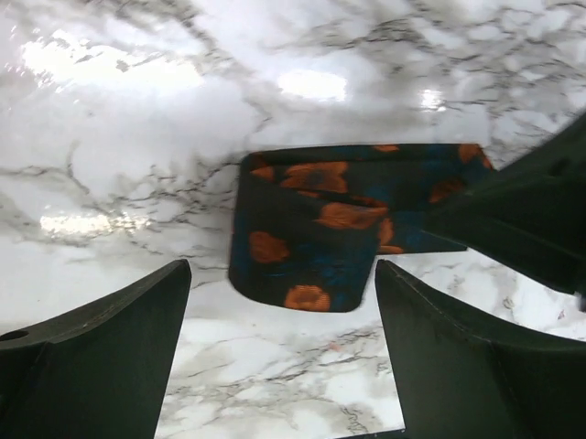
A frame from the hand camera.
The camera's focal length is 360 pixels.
Depth reading at the surface at (532, 72)?
Options: 0.24 metres | 0.59 metres | 0.38 metres
0.24 metres
Give the 3D distance separating the surface at (320, 293) and the surface at (306, 36).
Options: 0.09 metres | 0.14 metres
0.14 metres
depth of the surface at (312, 223)
Options: 0.33 metres | 0.17 metres | 0.62 metres
0.17 metres
how far away is the surface at (258, 306) from the camera in this shot
Options: 0.60 metres | 0.38 metres | 0.24 metres | 0.94 metres
0.24 metres
